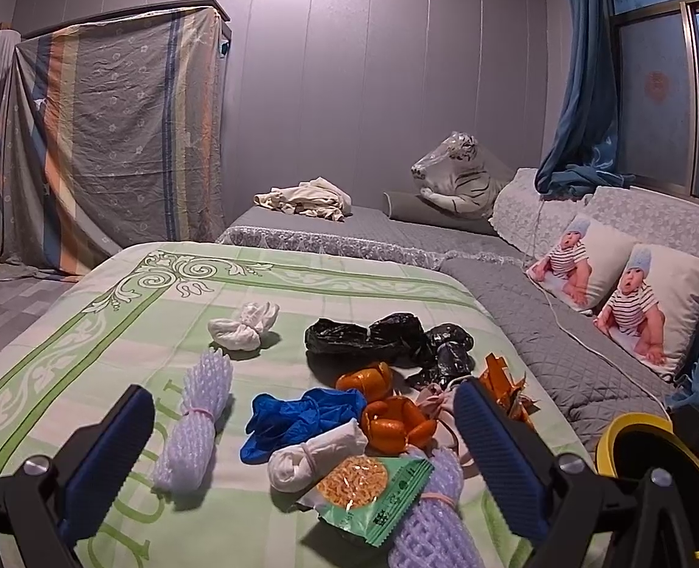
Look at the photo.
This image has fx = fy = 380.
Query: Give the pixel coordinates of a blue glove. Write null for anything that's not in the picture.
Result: <296, 412>
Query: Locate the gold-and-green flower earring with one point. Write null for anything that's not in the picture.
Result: null
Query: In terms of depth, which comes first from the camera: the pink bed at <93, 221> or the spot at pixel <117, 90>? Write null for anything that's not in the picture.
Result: null
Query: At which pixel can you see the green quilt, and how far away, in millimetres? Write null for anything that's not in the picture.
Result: <59, 386>, 296 millimeters
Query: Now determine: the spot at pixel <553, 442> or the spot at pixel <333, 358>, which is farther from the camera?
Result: The spot at pixel <333, 358>
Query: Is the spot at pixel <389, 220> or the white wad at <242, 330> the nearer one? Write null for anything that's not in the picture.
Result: The white wad at <242, 330>
